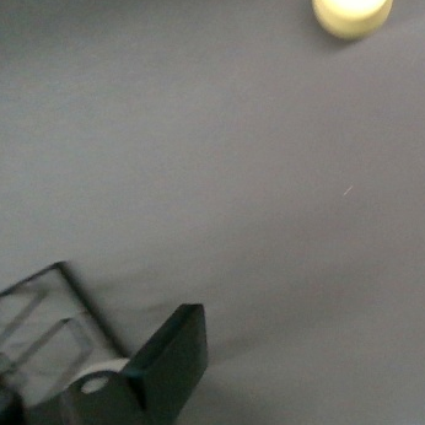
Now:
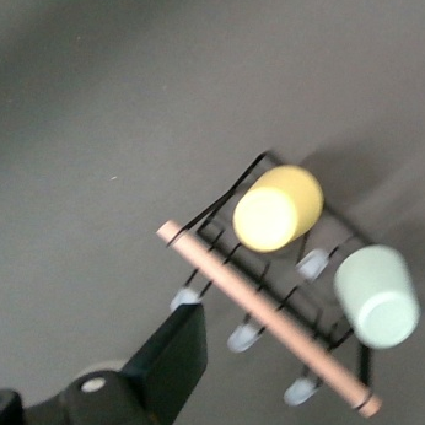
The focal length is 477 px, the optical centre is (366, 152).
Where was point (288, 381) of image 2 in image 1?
out of view
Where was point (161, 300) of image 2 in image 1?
out of view
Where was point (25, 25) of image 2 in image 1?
out of view
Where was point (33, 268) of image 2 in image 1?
out of view
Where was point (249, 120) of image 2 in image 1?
[57, 224]
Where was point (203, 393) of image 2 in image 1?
out of view
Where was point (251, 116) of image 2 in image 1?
[60, 219]
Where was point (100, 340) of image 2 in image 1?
out of view
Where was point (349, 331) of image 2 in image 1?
out of view
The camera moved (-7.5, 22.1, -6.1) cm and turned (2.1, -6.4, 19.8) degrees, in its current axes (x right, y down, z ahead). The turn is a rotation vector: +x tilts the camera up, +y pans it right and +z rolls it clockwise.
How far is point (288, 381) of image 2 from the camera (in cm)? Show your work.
Match in image 1: out of view, so can't triangulate
Depth by eye ~ 61.0 cm
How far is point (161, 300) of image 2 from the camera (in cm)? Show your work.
Match in image 1: out of view, so can't triangulate
Depth by eye ~ 59.4 cm
